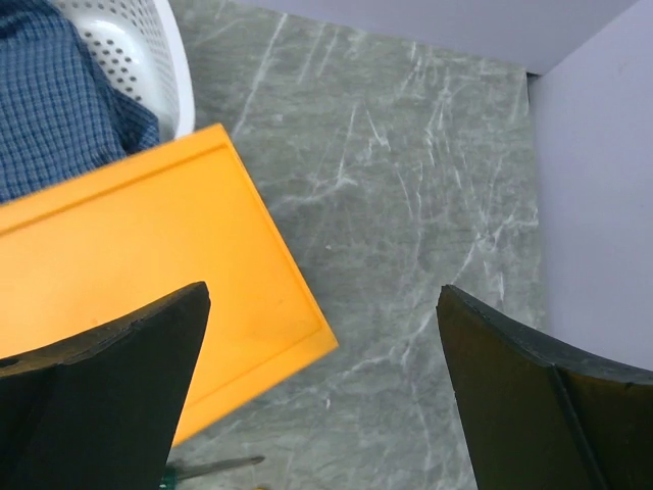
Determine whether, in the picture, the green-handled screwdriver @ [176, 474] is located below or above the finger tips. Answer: Below.
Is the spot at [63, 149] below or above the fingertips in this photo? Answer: Above.
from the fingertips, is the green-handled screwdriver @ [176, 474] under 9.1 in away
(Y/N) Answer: N.
